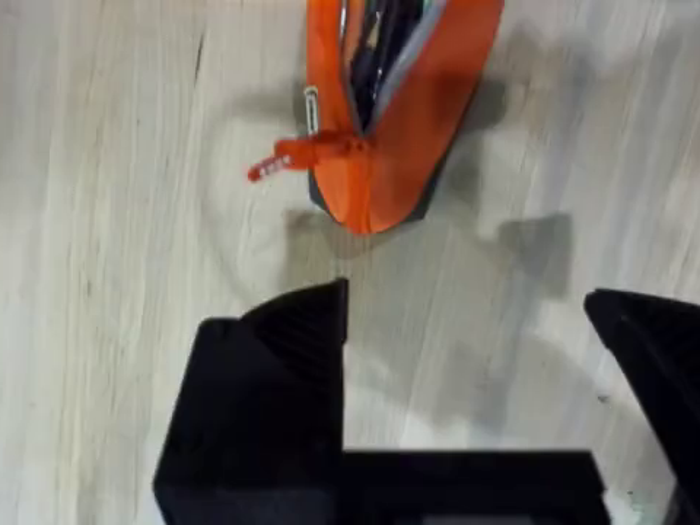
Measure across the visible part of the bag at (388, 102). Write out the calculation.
Actual span ≈ 9.4 cm
Edge pixels: (307, 75), (460, 127)
Apparent span = √((460 − 307)² + (127 − 75)²) = 162 px
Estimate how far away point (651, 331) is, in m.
0.17
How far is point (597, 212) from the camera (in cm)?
35.0
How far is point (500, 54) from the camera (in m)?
0.34
